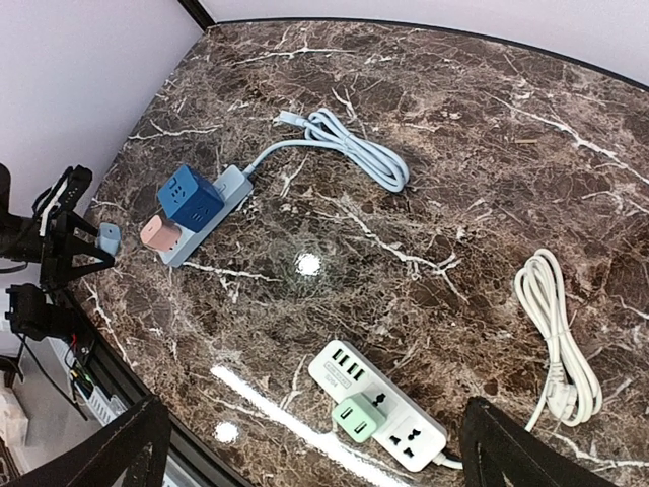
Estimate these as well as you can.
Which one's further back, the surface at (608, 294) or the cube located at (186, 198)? cube located at (186, 198)
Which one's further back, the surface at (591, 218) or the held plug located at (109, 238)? held plug located at (109, 238)
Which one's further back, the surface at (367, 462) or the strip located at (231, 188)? strip located at (231, 188)
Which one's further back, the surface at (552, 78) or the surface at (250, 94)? surface at (250, 94)
